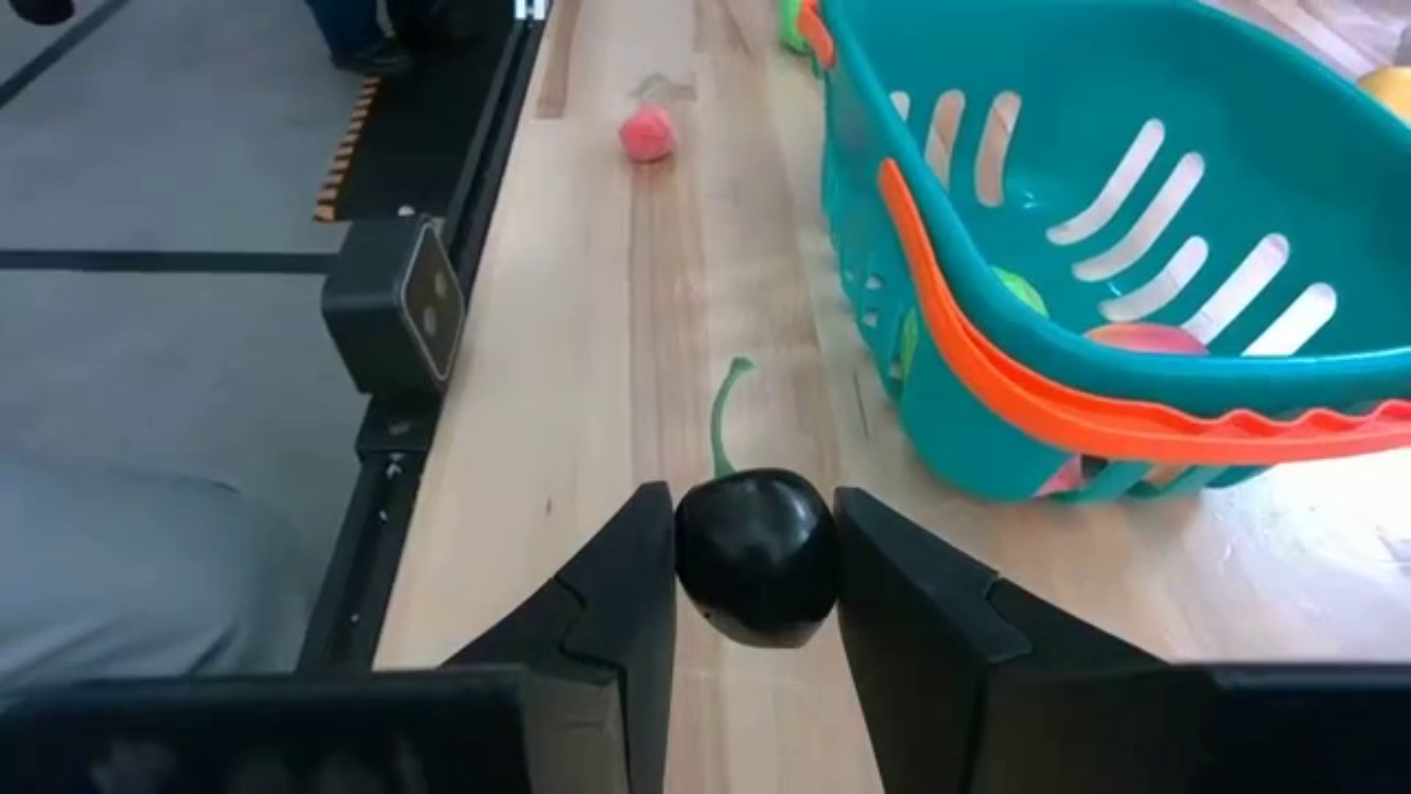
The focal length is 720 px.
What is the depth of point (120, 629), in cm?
46.0
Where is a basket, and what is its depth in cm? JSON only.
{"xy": [1187, 206], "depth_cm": 27.9}
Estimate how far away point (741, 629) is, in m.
0.100
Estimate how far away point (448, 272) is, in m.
0.253
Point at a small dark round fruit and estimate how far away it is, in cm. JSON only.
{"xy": [757, 532], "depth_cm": 9.8}
